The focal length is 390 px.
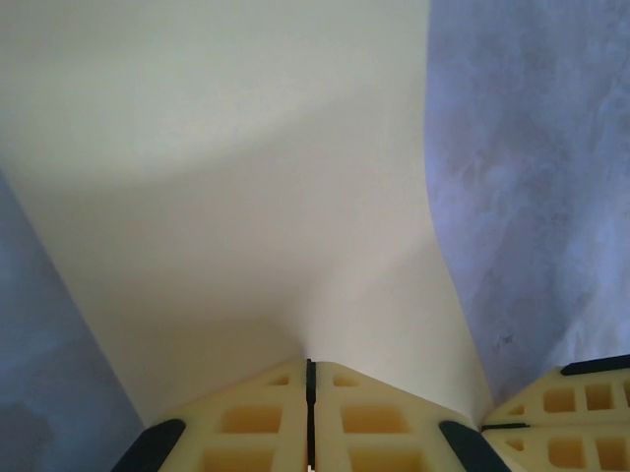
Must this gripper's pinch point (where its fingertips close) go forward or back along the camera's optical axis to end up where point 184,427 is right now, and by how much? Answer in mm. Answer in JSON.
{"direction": "back", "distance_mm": 32}

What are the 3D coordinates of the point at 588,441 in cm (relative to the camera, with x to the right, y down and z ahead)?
(8.5, 6.1, 11.6)

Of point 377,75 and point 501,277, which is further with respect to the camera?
point 501,277

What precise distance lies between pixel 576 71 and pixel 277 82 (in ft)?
0.572

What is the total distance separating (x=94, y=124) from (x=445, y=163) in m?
0.103

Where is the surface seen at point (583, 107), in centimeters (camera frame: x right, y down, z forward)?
(13.8, -6.6, 19.2)

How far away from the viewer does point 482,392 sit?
0.144 metres

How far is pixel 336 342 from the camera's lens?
4.04 inches

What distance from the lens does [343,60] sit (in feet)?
0.336

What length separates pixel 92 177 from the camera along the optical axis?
6.9cm

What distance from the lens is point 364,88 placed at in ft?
0.351

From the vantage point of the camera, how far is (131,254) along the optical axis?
0.241 ft

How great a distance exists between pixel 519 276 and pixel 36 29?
17.0cm

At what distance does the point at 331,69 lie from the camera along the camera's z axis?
0.329 ft

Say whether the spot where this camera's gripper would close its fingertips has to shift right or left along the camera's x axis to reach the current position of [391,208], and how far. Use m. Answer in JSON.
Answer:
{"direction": "right", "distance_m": 0.024}

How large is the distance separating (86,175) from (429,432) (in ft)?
0.239

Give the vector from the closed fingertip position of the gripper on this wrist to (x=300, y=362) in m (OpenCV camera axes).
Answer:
(-0.003, -0.006, -0.006)

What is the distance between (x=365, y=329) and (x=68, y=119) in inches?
3.36

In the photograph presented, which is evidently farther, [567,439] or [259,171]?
[567,439]

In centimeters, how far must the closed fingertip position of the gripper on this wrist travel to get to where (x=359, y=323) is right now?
2.2

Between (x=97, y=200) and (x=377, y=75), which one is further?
(x=377, y=75)

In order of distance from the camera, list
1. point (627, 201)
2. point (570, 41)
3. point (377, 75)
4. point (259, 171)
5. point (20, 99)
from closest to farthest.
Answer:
point (20, 99) < point (259, 171) < point (377, 75) < point (570, 41) < point (627, 201)

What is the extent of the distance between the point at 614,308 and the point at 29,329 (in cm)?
27.7

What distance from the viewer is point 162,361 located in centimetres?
7.7

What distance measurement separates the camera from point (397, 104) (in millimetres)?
115

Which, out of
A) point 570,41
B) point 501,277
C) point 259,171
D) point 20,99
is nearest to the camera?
point 20,99

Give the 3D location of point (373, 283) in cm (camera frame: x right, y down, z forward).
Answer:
(1.8, 1.3, 11.0)
